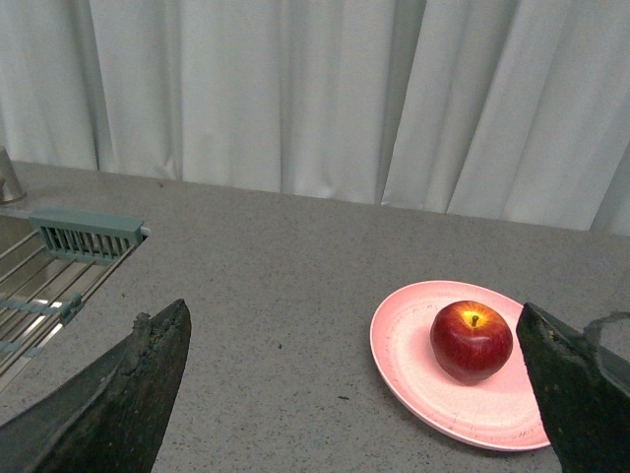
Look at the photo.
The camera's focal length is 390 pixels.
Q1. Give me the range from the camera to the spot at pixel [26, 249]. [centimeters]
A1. approx. 65.5 cm

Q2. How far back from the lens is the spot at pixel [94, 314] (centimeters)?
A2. approx. 48.3 cm

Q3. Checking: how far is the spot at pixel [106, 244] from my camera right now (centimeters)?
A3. approx. 65.6 cm

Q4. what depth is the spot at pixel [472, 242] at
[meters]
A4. approx. 0.672 m

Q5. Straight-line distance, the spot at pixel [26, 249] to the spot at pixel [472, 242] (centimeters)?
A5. approx. 75.8 cm

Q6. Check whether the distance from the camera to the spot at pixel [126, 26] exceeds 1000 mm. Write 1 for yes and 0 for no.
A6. 0

